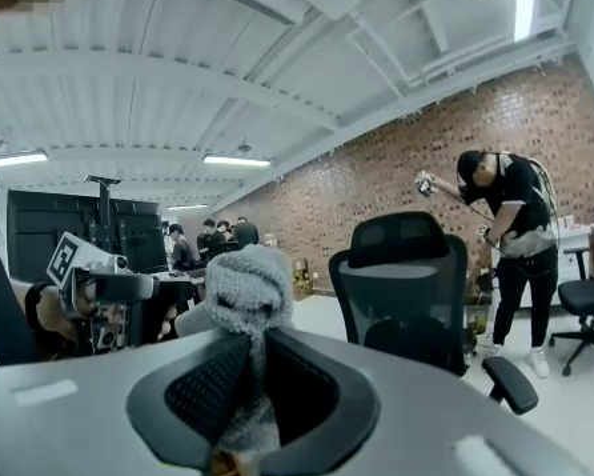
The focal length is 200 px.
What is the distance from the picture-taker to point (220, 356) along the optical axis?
0.069m

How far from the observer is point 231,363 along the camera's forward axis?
76mm

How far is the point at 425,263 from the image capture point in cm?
57.2

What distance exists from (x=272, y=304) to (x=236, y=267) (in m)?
0.026

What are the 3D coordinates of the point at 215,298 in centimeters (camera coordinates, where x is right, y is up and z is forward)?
(-3.8, -3.0, 9.0)

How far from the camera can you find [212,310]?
0.089m

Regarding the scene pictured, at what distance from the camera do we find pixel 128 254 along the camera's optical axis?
0.857m

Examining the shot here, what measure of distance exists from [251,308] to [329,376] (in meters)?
0.047

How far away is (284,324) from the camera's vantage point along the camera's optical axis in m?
0.101

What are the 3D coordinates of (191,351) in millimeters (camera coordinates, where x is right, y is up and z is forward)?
(-38, -44, 64)

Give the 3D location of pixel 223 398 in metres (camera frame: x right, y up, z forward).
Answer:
(-0.030, -0.072, 0.073)

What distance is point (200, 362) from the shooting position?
60 millimetres

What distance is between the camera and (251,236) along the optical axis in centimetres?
313.1

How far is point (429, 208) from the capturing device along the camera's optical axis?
228.3 centimetres
